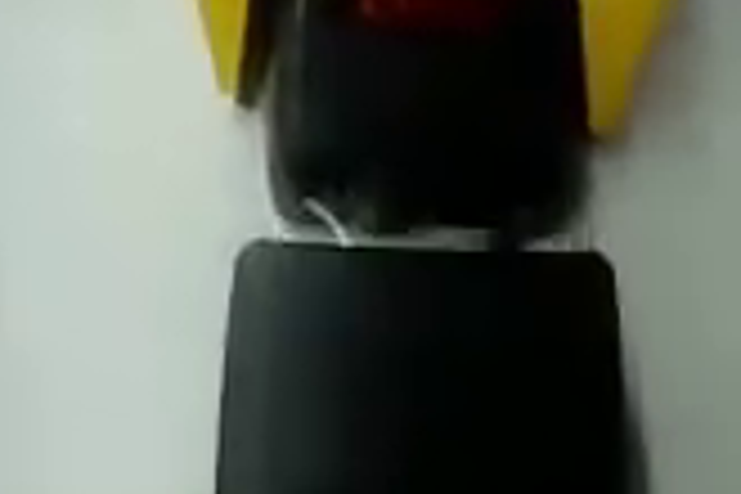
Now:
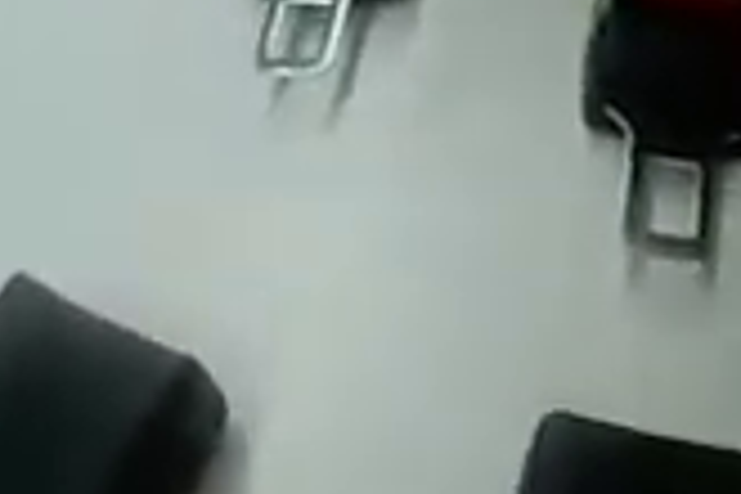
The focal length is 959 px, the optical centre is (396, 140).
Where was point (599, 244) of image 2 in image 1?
hidden
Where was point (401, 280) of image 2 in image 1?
[112, 122]
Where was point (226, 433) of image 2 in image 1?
out of view
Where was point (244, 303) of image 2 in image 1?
out of view
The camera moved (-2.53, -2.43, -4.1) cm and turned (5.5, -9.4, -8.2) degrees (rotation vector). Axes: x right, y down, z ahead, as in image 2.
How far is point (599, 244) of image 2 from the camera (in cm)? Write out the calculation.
Same point in image 1: hidden, so can't triangulate
Estimated depth ≈ 22.5 cm
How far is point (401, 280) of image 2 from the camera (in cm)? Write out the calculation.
Same point in image 1: (112, 122)
Lens distortion: too large to triangulate
Estimated depth ≈ 22.0 cm
